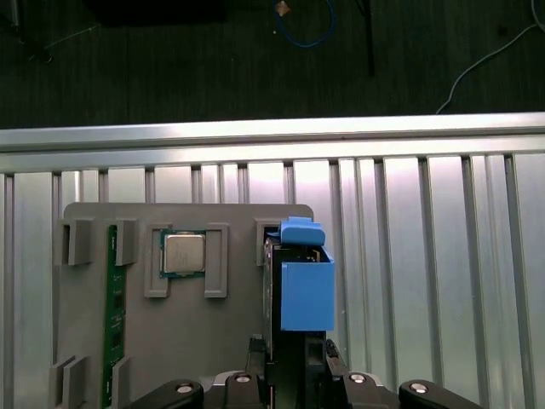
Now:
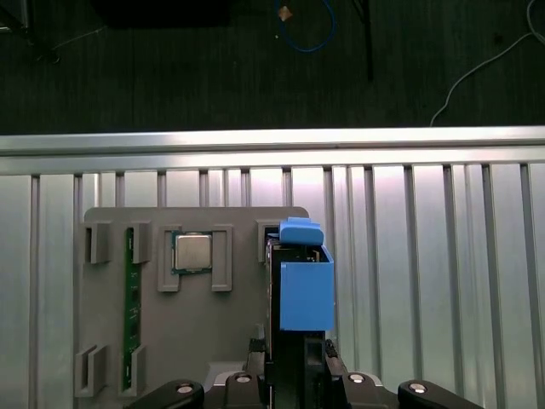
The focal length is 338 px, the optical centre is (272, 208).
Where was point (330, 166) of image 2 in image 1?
[337, 159]
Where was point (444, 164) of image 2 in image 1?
[463, 155]
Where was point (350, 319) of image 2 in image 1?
[361, 326]
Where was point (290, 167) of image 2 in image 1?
[292, 161]
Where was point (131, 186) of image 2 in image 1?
[116, 184]
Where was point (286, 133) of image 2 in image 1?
[287, 122]
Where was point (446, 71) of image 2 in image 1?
[449, 64]
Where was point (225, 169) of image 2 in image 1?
[220, 164]
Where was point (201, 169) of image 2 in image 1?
[193, 165]
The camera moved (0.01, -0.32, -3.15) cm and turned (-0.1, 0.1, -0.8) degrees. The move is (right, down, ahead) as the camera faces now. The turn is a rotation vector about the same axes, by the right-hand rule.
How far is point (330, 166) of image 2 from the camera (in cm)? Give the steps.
Same point in image 1: (337, 159)
Lens distortion: small
Without the rotation = (337, 159) rotated by (0.1, -0.1, 0.8) degrees = (337, 159)
Disparity in x = 337 - 330 = 7 px, too small to triangulate
Estimated depth ≈ 32.7 cm
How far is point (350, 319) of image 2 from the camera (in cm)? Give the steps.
Same point in image 1: (361, 326)
Lens distortion: small
Without the rotation = (361, 326) rotated by (0.1, -0.1, 0.8) degrees = (359, 327)
Disparity in x = 359 - 350 = 9 px, too small to triangulate
Estimated depth ≈ 31.7 cm
